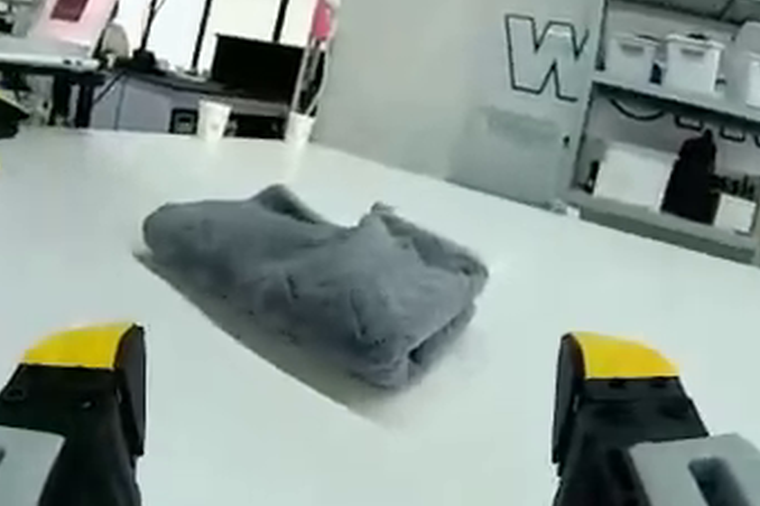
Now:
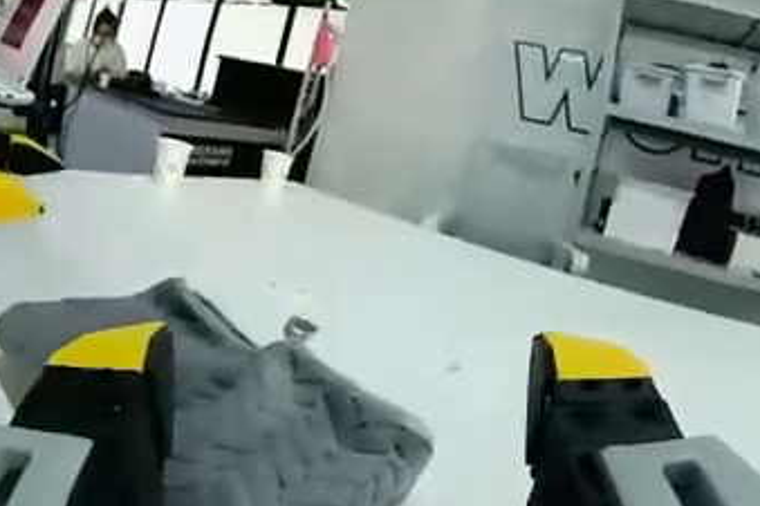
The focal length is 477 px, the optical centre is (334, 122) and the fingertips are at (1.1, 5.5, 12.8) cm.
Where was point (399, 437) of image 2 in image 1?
[464, 264]
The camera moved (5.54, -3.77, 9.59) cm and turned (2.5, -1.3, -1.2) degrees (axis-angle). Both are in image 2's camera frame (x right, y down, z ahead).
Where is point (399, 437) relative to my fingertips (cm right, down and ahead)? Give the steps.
Same point in image 1: (464, 264)
Lens distortion: too large to triangulate
Depth: about 20.6 cm
Right of the camera: about 3.4 cm
Down from the camera: about 16.4 cm
Offset = (right, down, depth) - fingertips = (3.4, 16.4, 20.6) - (1.1, 5.5, 12.8) = (2.3, 10.9, 7.8) cm
Would the fingertips close on that exact spot? no
